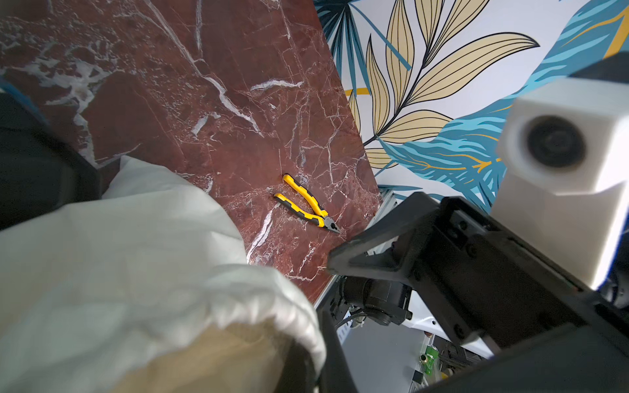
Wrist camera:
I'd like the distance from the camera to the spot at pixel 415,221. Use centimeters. 13.9
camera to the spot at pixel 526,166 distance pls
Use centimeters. 9.1
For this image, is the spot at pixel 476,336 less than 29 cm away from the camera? yes
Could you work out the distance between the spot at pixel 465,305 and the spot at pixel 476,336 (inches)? 0.6
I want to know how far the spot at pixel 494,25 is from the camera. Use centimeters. 37.9
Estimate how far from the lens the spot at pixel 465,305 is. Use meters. 0.136
